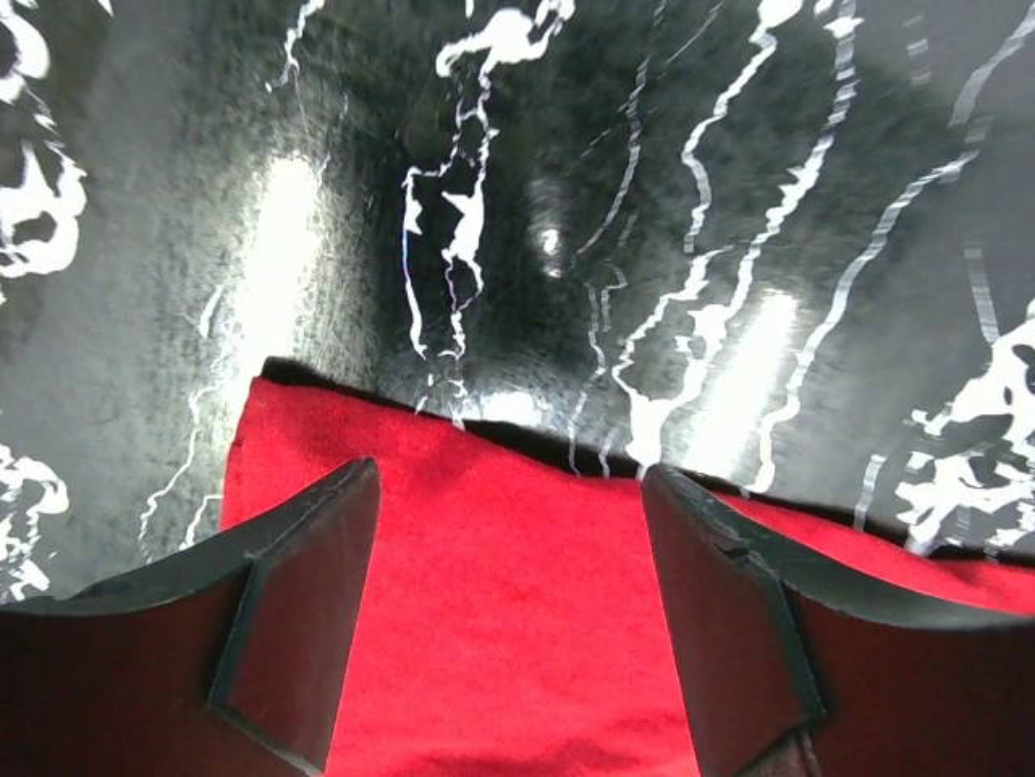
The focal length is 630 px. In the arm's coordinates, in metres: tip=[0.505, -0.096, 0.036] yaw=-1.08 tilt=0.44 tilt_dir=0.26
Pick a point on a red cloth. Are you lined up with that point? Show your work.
Red cloth: at (511, 654)
Going straight down, the gripper lands at: (504, 434)
Error right in the picture ≈ 0.003 m
Error up in the picture ≈ -0.081 m
Picture right, in the arm's axes = (cos(yaw), sin(yaw)) = (cos(-1.08), sin(-1.08)) = (0.471, -0.882)
Picture up, in the arm's axes = (-sin(yaw), cos(yaw)) = (0.882, 0.471)
Move = error right × picture right + error up × picture up = 0.003 × (0.471, -0.882) + (-0.081) × (0.882, 0.471) = (-0.070, -0.041) m
New position = tip + move = (0.505, -0.096) + (-0.070, -0.041) = (0.435, -0.137) m
Length of the move = √((-0.070)² + (-0.041)²) = 0.081 m
Lined up (within 0.02 m)? 0.081 ≥ 0.02, so no
